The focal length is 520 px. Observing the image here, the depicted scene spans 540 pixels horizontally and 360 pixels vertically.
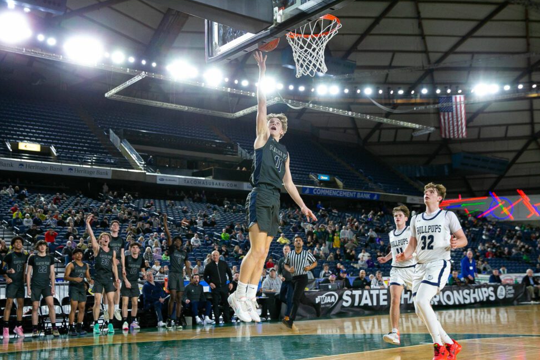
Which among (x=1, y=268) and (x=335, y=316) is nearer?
(x=1, y=268)

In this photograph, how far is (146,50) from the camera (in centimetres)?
3048

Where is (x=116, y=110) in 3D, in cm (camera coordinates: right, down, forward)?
(-1010, -457, 3442)

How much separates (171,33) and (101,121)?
7.22m

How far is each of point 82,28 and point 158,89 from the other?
678cm

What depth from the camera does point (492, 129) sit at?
39.1m

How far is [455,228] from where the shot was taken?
21.9ft

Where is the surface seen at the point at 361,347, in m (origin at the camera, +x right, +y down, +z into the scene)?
(1.38, 2.53, 7.83)

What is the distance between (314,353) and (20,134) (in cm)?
2388

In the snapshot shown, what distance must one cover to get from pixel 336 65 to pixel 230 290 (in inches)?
805

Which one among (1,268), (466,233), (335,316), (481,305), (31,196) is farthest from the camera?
(466,233)

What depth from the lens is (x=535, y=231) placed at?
36741 millimetres

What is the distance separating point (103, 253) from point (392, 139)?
34.0 meters

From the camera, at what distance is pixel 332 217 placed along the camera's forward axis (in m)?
30.8

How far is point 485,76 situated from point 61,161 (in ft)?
86.2

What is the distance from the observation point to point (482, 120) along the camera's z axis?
38188 millimetres

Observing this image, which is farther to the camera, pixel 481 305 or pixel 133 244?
pixel 481 305

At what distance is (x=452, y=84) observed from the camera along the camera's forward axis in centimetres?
3436

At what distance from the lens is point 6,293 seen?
10575 millimetres

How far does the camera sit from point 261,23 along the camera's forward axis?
5.53 metres

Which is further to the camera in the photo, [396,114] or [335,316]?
[396,114]

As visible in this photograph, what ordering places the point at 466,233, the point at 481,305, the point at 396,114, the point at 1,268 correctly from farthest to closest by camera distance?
the point at 396,114, the point at 466,233, the point at 481,305, the point at 1,268

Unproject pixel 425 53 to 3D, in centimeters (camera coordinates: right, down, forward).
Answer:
(973, -792, 3236)
